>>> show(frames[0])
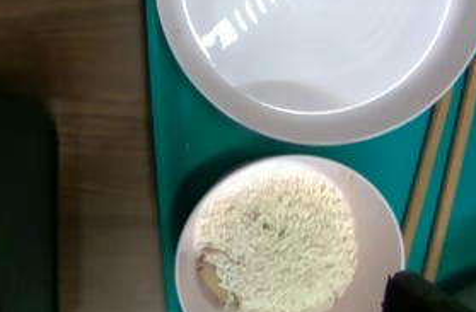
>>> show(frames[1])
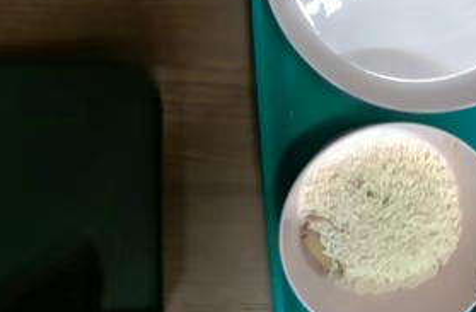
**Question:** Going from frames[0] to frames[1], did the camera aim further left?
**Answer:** yes

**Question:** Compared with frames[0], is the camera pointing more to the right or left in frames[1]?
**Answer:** left

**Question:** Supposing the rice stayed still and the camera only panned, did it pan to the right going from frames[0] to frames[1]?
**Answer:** no

